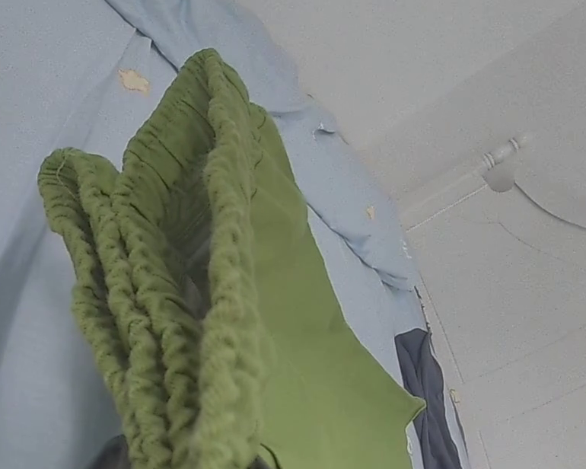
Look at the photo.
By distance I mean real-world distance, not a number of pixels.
**Between the point at (x=425, y=294) and the point at (x=519, y=404), how far is it?**
~0.426 metres

**Can you estimate how far the point at (x=428, y=462) is from the point at (x=401, y=288)?**
~0.407 metres

**Can you tell how far the point at (x=428, y=462) is from the camera?**
~0.540 metres

